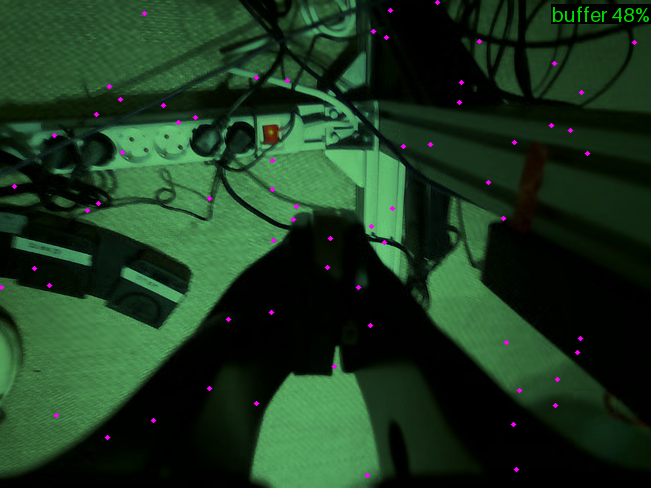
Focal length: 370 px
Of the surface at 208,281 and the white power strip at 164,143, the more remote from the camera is the surface at 208,281.
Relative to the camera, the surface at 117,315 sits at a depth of 62.9cm.
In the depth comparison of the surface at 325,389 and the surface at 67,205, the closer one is the surface at 67,205.
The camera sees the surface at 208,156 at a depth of 46.5cm.
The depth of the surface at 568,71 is 56.7cm.
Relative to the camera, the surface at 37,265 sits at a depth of 54.2cm.
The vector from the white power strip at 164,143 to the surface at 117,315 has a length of 34.1cm.
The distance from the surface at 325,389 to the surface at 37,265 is 52.1cm.
